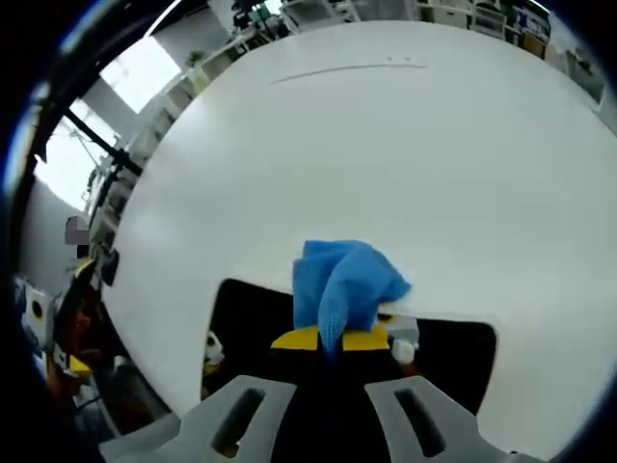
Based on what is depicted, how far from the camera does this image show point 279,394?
50 millimetres

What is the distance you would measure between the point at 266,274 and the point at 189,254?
118 mm

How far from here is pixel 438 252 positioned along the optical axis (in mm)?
128

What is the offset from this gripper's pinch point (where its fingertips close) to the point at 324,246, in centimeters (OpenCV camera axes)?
(-0.8, -4.9, 0.2)

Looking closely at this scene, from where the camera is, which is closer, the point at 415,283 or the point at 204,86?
the point at 415,283

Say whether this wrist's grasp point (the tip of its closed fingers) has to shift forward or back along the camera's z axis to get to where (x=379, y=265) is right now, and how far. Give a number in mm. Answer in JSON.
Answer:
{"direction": "back", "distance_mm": 20}

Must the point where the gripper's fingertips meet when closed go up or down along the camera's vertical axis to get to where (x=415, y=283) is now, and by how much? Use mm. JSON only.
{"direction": "up", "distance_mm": 23}

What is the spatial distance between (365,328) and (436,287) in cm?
6.1

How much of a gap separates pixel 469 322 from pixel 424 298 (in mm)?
39

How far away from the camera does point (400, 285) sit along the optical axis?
4.72 inches

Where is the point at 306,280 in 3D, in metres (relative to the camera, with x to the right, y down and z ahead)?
(-0.008, 0.027, 0.122)

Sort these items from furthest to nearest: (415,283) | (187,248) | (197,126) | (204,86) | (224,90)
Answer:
(204,86) → (224,90) → (197,126) → (187,248) → (415,283)

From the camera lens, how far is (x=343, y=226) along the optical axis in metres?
0.159

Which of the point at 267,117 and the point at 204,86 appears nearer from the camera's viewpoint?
the point at 267,117

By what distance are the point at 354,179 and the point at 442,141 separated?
4.05 inches

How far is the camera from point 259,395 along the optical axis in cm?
5.1

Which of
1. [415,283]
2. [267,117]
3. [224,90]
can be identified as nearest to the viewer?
[415,283]

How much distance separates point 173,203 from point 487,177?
1.352 ft

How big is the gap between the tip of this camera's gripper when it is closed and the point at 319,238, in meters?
0.064

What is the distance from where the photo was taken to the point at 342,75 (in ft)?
0.846

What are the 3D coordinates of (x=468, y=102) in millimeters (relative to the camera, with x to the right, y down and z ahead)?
(192, -172, 167)

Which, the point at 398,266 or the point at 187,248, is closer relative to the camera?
the point at 398,266

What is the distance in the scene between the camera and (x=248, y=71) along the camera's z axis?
444 millimetres

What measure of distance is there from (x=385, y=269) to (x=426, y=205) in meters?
0.073

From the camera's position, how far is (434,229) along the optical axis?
5.31 inches

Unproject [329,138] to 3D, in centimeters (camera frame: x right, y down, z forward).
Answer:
(1.0, -10.5, 20.2)

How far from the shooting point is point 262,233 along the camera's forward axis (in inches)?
7.09
